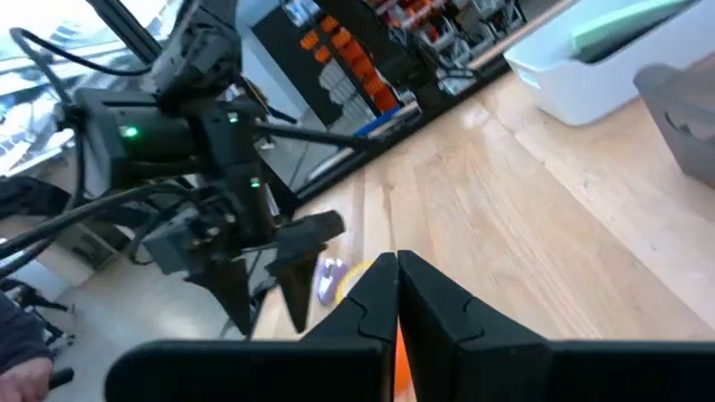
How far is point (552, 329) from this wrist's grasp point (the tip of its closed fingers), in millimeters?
195

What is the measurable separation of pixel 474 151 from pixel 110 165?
0.414m

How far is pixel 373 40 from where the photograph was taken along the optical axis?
58.2 centimetres

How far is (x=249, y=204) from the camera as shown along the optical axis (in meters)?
0.308

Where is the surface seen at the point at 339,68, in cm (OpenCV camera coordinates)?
(-13.9, -93.3, 251.1)

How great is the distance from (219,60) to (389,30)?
0.362 metres

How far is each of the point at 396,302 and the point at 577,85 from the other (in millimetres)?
383

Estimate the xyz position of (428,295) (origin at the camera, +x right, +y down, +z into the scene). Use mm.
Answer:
(14, 19, 74)

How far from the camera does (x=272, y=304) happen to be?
0.523m

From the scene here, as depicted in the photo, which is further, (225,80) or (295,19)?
(295,19)

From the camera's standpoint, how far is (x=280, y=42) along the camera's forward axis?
352.0cm

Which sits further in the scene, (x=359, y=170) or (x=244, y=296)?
(x=359, y=170)

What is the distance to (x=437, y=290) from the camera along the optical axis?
0.252 ft

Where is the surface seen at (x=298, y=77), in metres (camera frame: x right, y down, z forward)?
(-0.605, -1.256, 3.623)

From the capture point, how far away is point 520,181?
0.386 m

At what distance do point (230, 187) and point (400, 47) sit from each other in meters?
0.419

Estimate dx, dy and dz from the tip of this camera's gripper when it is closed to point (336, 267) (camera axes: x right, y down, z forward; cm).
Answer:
(-3.8, 6.1, 33.5)

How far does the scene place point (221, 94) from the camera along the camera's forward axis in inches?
12.69

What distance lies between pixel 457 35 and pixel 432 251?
6.577 feet

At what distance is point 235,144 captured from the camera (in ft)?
1.031

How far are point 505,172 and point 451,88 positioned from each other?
0.305 meters

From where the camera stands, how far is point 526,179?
381 millimetres

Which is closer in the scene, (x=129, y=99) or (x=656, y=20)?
(x=129, y=99)

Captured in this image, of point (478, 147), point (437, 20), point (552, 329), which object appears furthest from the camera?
point (437, 20)

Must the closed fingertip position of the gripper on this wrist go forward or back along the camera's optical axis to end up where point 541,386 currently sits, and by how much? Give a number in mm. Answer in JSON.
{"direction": "back", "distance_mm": 73}

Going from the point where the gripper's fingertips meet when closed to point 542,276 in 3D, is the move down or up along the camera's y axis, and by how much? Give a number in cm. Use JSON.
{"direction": "down", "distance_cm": 3.9}

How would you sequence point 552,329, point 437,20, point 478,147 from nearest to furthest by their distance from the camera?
point 552,329 < point 478,147 < point 437,20
